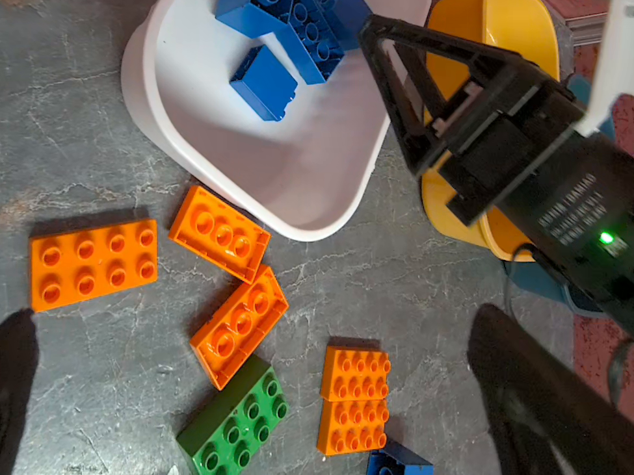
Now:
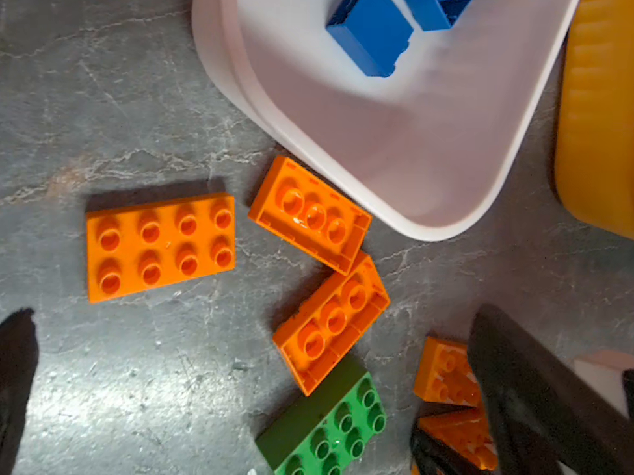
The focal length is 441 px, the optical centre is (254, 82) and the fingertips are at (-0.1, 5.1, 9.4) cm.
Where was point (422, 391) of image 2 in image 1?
[324, 390]
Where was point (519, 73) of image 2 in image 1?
[373, 114]
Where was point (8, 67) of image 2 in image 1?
out of view
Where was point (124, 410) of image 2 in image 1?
[60, 413]
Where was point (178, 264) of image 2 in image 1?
[109, 278]
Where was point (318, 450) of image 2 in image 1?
[230, 436]
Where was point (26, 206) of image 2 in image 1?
out of view
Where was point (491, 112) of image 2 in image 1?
[358, 142]
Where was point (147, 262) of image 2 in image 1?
[83, 275]
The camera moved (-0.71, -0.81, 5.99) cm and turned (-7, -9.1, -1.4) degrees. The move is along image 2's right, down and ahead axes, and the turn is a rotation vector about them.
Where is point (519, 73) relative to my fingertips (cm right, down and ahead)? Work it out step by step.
Match in image 1: (373, 114)
Lens distortion: small
Without the rotation = (373, 114) rotated by (7, 9.1, 1.4) degrees = (452, 64)
Shift in x = 452 − 519 = -67 px
Pixels from centre = 452 − 254 = 198 px
Depth = (focal length × move right − pixels from centre × move ahead) / shift = (441 × (-0.71) − 198 × 5.99) / (-67) = (-313.11 − 1186.02) / (-67) = -1499.13 / (-67) = 22.4 cm
Right of the camera = (x − centre x) × depth / focal length = (519 − 254) × 22.4 / 441 = 13.5 cm
Down from the camera = (y − centre y) × depth / focal length = (73 − 82) × 22.4 / 441 = -0.5 cm
From the fingertips = (right, down, depth) − fingertips = (13.5, -0.5, 22.4) − (-0.1, 5.1, 9.4) = (13.6, -5.6, 13.0) cm
Between the fingers? no
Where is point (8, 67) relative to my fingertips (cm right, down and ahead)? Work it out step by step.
Match in image 1: out of view, so can't triangulate
Estimated depth ≈ 16.7 cm
Right of the camera = (x − centre x) × depth / focal length = (8 − 254) × 16.7 / 441 = -9.3 cm
Down from the camera = (y − centre y) × depth / focal length = (67 − 82) × 16.7 / 441 = -0.6 cm
From the fingertips = (right, down, depth) − fingertips = (-9.3, -0.6, 16.7) − (-0.1, 5.1, 9.4) = (-9.2, -5.7, 7.3) cm
Between the fingers? no
